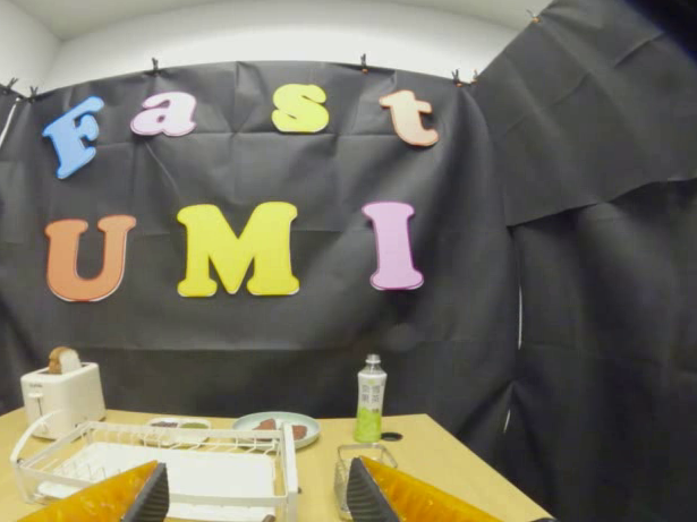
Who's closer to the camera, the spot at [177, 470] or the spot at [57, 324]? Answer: the spot at [177, 470]
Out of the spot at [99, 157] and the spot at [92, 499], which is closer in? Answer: the spot at [92, 499]
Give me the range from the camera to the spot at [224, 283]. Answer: 976 mm
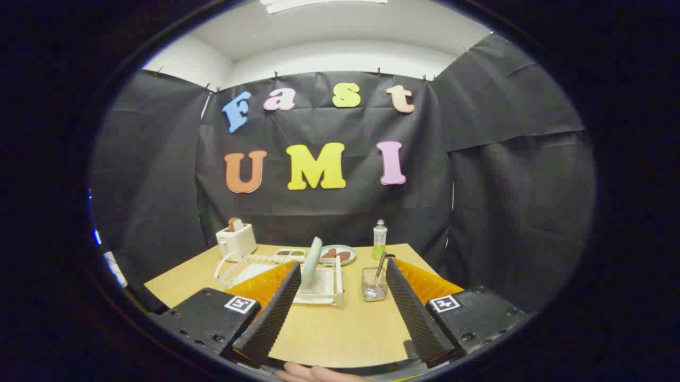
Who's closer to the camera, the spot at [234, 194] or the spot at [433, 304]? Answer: the spot at [433, 304]
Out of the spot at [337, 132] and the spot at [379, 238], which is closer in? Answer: the spot at [379, 238]
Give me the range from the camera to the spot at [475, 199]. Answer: 770 mm
